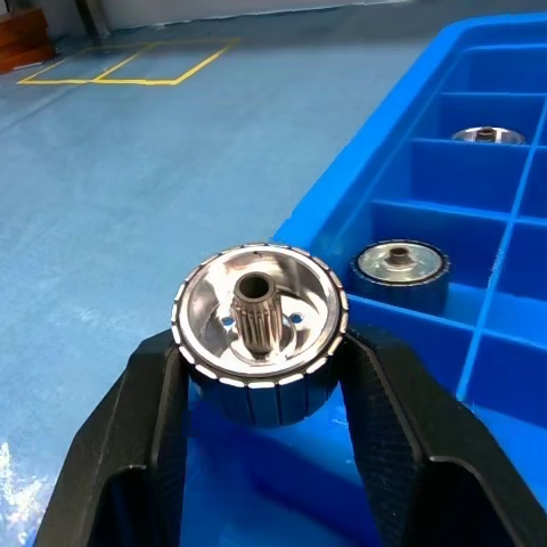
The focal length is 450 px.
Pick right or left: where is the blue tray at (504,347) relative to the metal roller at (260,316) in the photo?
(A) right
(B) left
(A) right
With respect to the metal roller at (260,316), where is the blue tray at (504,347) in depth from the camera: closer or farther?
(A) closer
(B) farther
(B) farther
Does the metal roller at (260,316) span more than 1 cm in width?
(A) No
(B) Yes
(B) Yes
